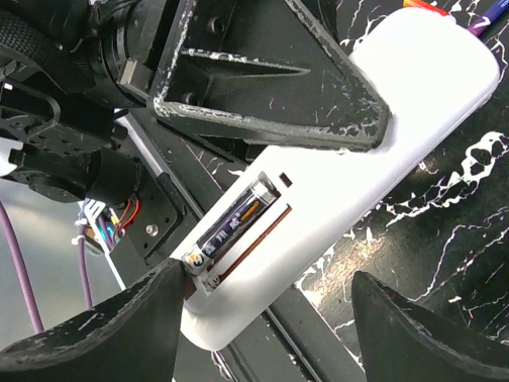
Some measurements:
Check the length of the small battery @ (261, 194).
1.8 inches.
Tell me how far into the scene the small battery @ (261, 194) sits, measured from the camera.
5.5 inches.
